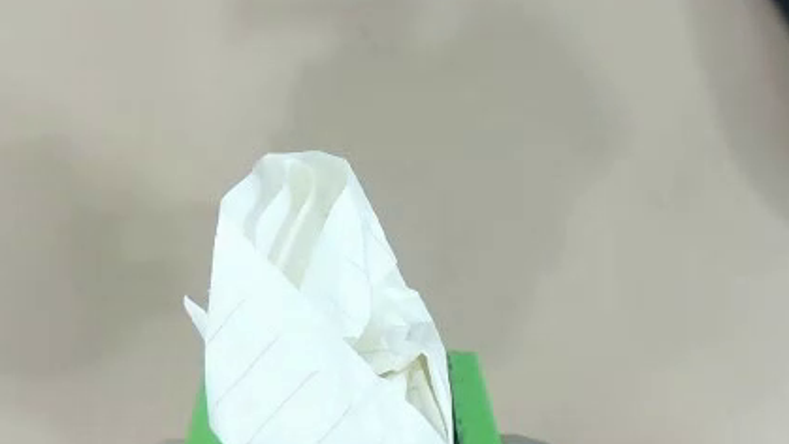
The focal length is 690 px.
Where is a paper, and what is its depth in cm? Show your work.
Location: (330, 403)
Edges: (222, 442), (437, 335)
Span in pixels = √((437 − 222)² + (442 − 335)²) = 240 px
Actual span ≈ 4.0 cm
Depth = focal length × actual span ÷ span in pixels = 690 × 4.0 ÷ 240 = 11.5 cm
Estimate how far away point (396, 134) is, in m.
0.229
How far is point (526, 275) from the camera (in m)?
0.254
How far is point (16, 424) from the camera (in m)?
0.257
